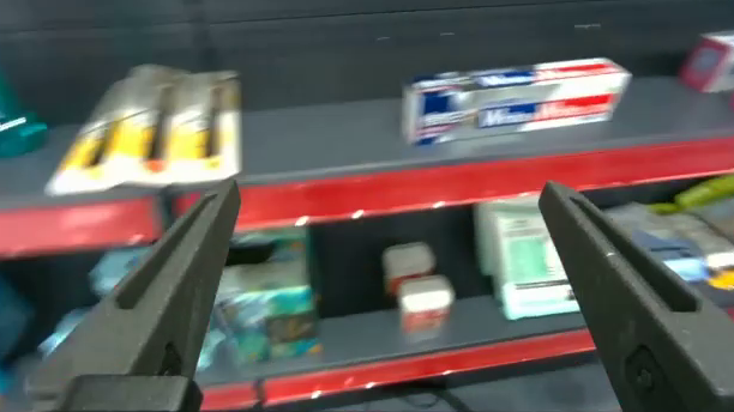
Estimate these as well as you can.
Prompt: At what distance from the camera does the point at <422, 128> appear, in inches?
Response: 15.2 inches

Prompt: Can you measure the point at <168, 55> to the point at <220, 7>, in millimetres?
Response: 103 millimetres

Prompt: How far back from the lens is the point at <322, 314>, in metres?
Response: 0.712 metres

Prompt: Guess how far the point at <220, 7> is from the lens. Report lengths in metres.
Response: 0.543 metres

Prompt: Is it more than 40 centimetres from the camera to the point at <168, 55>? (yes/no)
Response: yes

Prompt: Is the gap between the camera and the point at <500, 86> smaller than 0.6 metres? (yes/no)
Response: yes

